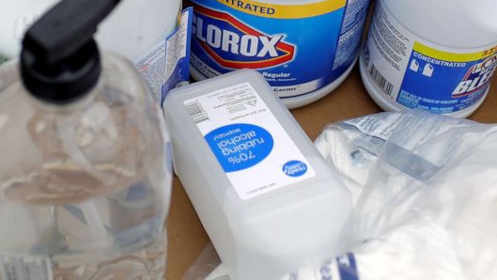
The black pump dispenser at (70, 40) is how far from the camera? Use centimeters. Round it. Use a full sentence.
From the lens, the black pump dispenser at (70, 40) is about 70 cm away.
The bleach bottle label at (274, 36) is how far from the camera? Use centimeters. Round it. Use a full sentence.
From the lens, the bleach bottle label at (274, 36) is about 101 cm away.
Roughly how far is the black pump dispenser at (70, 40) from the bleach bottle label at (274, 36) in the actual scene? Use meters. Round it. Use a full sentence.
From the black pump dispenser at (70, 40) to the bleach bottle label at (274, 36) it is 0.34 m.
